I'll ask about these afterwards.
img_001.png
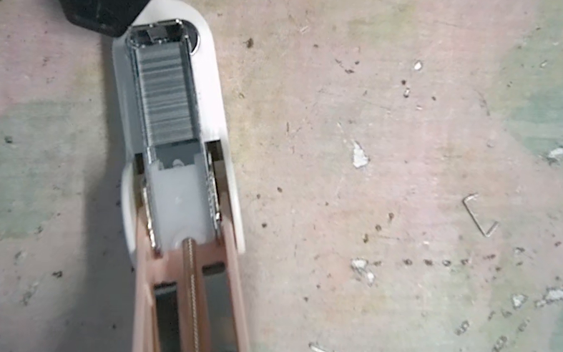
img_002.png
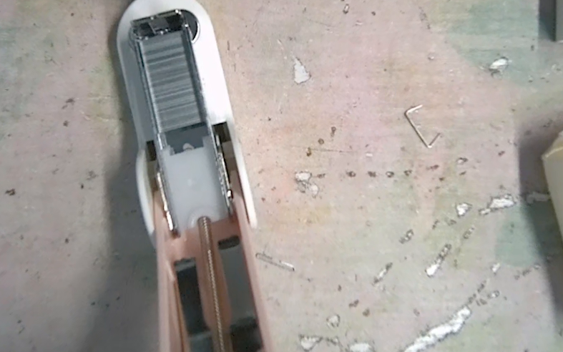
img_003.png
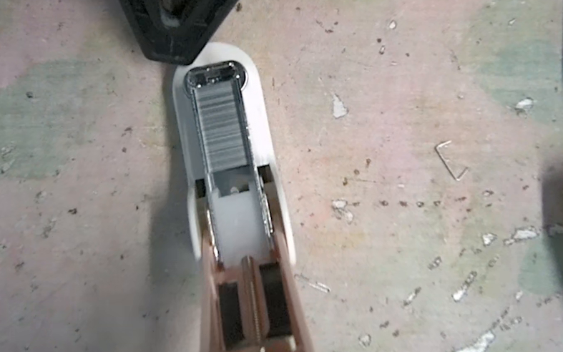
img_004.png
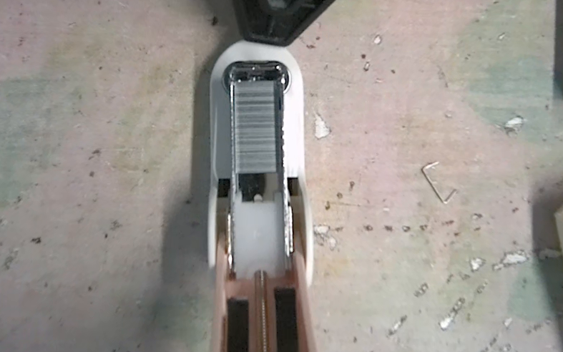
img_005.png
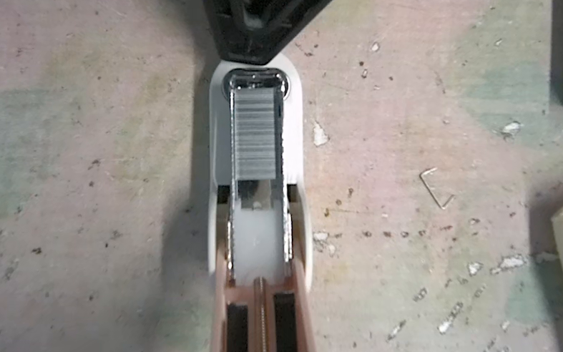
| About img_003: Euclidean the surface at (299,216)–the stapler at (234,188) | 34 mm |
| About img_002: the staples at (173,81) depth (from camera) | 126 mm |
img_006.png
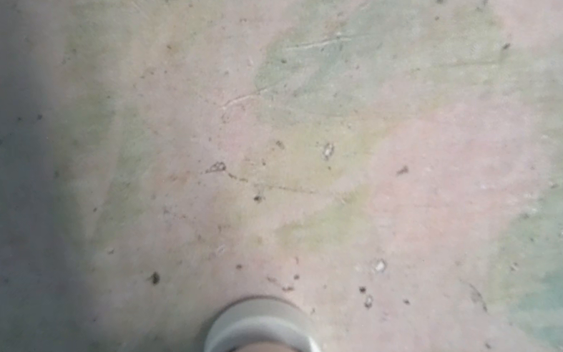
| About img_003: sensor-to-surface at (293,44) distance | 154 mm |
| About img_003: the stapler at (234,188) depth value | 132 mm |
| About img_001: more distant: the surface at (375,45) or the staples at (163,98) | The surface at (375,45) |
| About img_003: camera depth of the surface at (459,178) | 164 mm |
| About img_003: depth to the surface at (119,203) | 152 mm |
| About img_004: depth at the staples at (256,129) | 137 mm |
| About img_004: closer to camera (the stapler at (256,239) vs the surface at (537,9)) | The stapler at (256,239) |
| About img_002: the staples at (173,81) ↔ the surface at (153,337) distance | 71 mm |
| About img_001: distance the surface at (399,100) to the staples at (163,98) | 69 mm |
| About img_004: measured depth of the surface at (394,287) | 158 mm |
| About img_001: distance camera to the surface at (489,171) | 150 mm |
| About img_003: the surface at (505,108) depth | 163 mm |
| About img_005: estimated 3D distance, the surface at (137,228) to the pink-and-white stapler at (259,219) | 40 mm |
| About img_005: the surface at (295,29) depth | 118 mm |
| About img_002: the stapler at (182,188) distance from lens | 125 mm |
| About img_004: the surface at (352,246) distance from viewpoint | 154 mm |
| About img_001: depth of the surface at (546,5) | 149 mm |
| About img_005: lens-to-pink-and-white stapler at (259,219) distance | 132 mm |
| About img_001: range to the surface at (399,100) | 144 mm |
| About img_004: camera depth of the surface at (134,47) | 139 mm |
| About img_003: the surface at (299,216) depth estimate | 159 mm |
